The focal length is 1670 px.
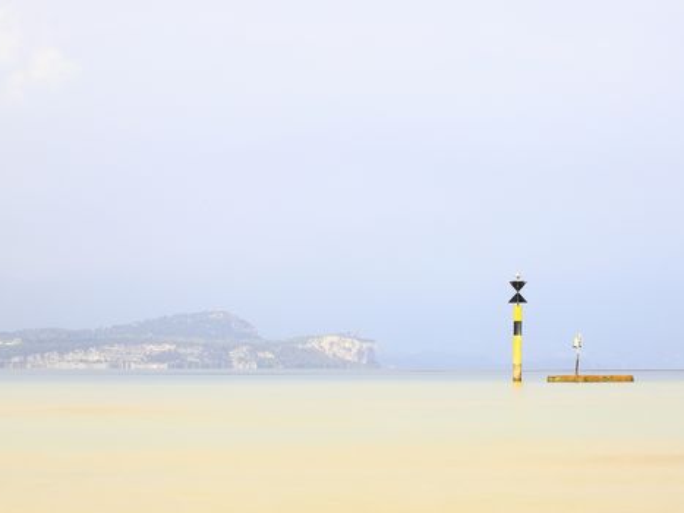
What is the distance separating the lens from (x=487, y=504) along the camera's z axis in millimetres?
23025

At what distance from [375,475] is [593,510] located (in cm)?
660

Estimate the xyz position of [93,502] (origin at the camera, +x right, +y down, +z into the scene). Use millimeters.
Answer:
(-3443, 3393, 23105)

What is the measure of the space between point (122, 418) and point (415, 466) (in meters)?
23.5

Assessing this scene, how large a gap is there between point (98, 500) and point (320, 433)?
19.2 m

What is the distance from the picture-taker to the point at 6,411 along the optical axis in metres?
58.4

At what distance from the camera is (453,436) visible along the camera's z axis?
132 feet

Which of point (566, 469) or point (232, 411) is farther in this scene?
point (232, 411)

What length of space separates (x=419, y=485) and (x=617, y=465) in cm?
571

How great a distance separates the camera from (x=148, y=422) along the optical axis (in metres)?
48.2

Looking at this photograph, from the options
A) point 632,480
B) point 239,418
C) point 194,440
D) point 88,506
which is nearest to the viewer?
point 88,506

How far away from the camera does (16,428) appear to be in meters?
44.5

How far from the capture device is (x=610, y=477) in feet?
89.4

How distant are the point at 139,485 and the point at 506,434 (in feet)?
56.4

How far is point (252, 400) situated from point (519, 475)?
149 ft

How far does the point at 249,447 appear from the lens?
35.5m

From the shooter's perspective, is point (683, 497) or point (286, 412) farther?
point (286, 412)

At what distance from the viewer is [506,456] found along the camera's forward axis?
107 feet

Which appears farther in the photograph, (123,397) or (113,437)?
(123,397)

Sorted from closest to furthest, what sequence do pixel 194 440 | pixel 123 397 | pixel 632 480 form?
pixel 632 480
pixel 194 440
pixel 123 397

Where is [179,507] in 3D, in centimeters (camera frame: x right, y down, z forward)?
(-217, 335, 2229)

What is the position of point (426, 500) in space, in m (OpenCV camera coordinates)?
(1.18, 3.38, 23.10)

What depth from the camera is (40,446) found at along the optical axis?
36.1 meters
